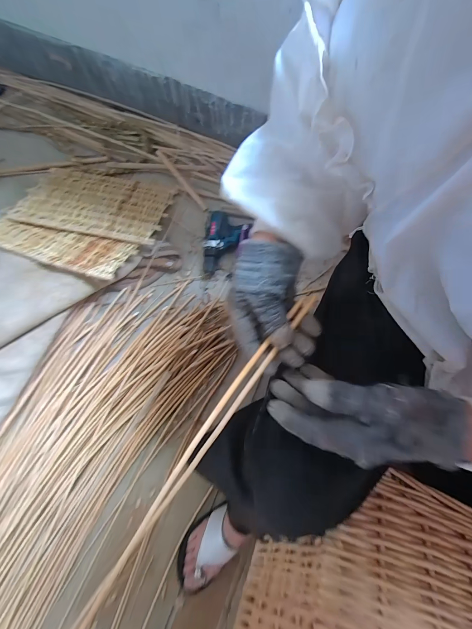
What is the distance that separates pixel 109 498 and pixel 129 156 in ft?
3.067

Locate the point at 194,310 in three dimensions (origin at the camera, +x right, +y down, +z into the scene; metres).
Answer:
(-0.104, -0.020, 0.770)

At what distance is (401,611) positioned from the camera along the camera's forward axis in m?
0.296

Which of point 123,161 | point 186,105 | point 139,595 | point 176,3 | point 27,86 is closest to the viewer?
point 176,3

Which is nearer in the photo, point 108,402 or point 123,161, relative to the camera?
point 108,402

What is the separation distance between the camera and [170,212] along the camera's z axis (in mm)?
828

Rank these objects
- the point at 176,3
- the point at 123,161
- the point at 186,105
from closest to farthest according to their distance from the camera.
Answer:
the point at 176,3 < the point at 186,105 < the point at 123,161

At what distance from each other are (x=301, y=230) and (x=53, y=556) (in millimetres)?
865

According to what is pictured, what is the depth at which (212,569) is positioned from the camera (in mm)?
628

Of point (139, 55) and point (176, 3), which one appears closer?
point (176, 3)

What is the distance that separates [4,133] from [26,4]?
376mm

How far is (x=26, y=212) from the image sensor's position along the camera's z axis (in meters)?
0.789

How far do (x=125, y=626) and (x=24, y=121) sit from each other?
1403 mm

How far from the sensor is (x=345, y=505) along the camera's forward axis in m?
0.286

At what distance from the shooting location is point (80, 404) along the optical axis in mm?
743

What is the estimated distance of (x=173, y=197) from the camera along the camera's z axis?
84.4 centimetres

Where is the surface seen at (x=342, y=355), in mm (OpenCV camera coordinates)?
(129, 45, 329)

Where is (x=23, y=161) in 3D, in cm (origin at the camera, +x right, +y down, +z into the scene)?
(-67.5, -50.3, 91.9)

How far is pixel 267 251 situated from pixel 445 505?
0.398 m

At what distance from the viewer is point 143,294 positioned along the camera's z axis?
0.800 m

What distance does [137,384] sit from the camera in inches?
27.91

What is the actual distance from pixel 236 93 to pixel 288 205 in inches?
24.71

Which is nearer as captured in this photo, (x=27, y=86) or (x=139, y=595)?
(x=139, y=595)
